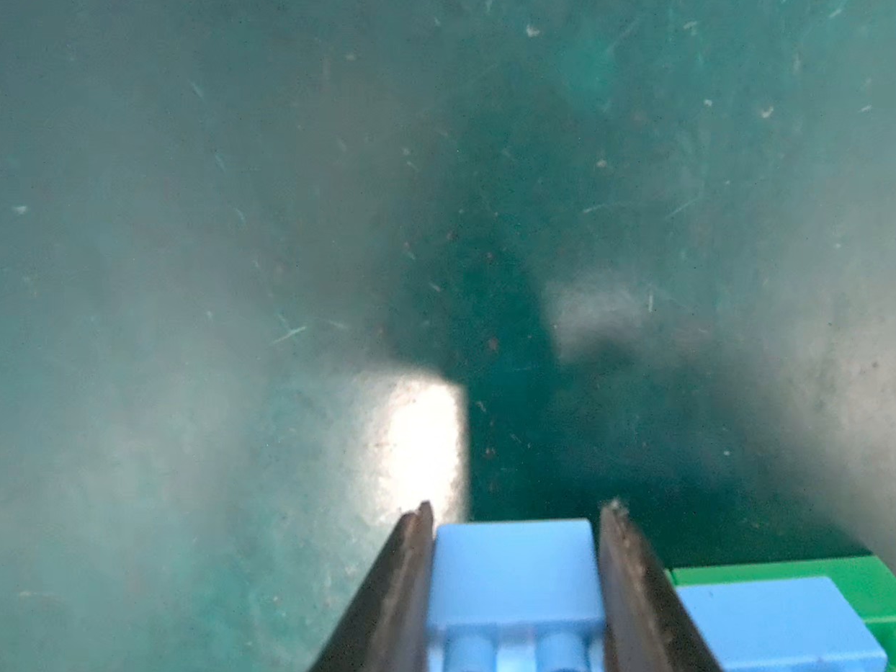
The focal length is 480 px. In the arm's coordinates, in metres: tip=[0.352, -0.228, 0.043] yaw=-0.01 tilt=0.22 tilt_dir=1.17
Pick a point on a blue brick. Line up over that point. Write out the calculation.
Blue brick: pixel (514, 618)
Spot straight below the gripper: (522, 549)
Gap right in the picture ≈ -0.002 m
Gap up in the picture ≈ 0.001 m
Picture right, in the arm's axes = (cos(yaw), sin(yaw)) = (cos(-0.01), sin(-0.01)) = (1.000, -0.010)
Picture up, in the arm's axes = (-sin(yaw), cos(yaw)) = (0.010, 1.000)
Move = gap right * picture right + gap up * picture up = -0.002 * (1.000, -0.010) + 0.001 * (0.010, 1.000) = (-0.002, 0.001) m
Goal = tip + move = (0.352, -0.228) + (-0.002, 0.001) = (0.350, -0.227) m
Distance to move = sqrt((-0.002)^2 + 0.001^2) = 0.002 m
Lined up before the move (within 0.02 m)? 0.002 < 0.02, so yes
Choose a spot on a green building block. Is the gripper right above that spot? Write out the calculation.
Green building block: pixel (884, 603)
Spot straight below the gripper: (522, 549)
Gap right in the picture ≈ 0.097 m
Gap up in the picture ≈ -0.038 m
Picture right, in the arm's axes = (cos(yaw), sin(yaw)) = (cos(-0.01), sin(-0.01)) = (1.000, -0.010)
Picture up, in the arm's axes = (-sin(yaw), cos(yaw)) = (0.010, 1.000)
Move = gap right * picture right + gap up * picture up = 0.097 * (1.000, -0.010) + (-0.038) * (0.010, 1.000) = (0.097, -0.039) m
Goal = tip + move = (0.352, -0.228) + (0.097, -0.039) = (0.449, -0.267) m
Distance to move = sqrt(0.097^2 + (-0.039)^2) = 0.105 m
Lined up (within 0.02 m)? 0.105 >= 0.02, so no
